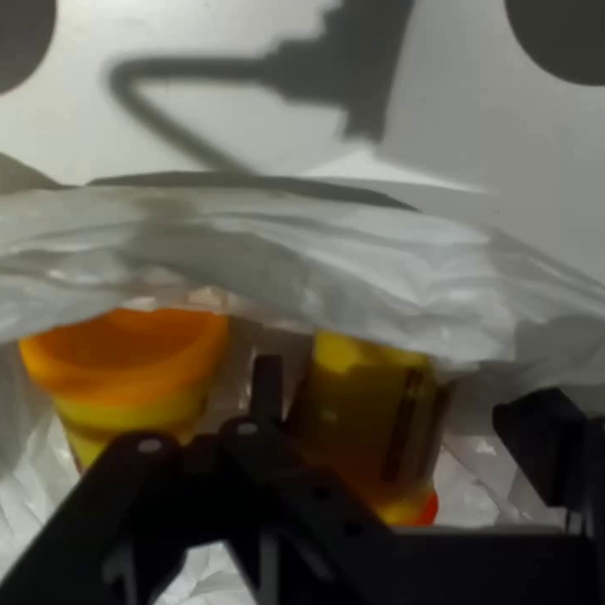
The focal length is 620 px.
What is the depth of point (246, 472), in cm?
10.7
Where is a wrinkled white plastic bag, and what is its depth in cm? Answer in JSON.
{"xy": [388, 271], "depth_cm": 15.4}
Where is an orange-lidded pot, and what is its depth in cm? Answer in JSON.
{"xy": [123, 366], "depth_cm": 15.1}
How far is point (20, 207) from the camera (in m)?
0.156
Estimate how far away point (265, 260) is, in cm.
15.2
